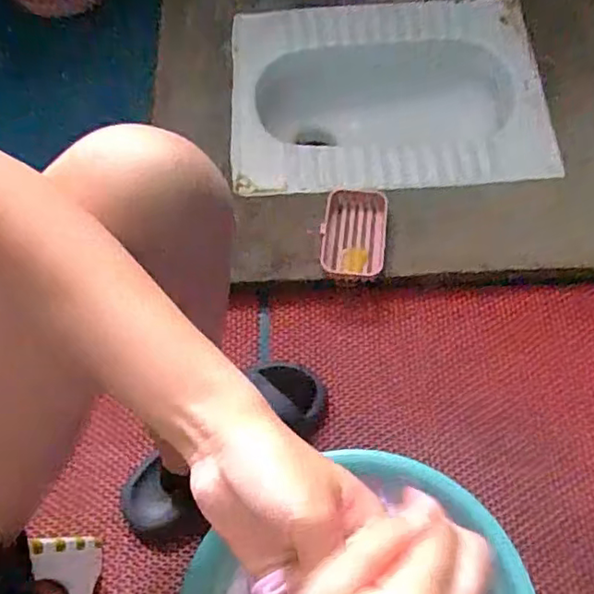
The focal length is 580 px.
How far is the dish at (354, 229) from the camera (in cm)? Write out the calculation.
Endpoints: (354, 190), (354, 280)
True size ≈ 12.6 cm
Apparent size = 280 − 190 = 90 px
Distance from the camera = focal length × true size / apparent size = 580 × 12.6 / 90 = 81.2 cm
